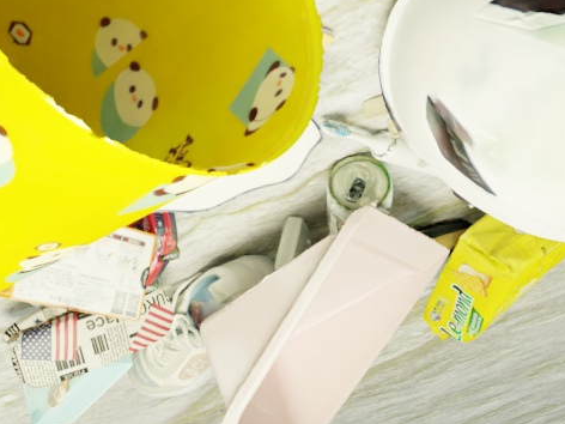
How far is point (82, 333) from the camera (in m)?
1.013
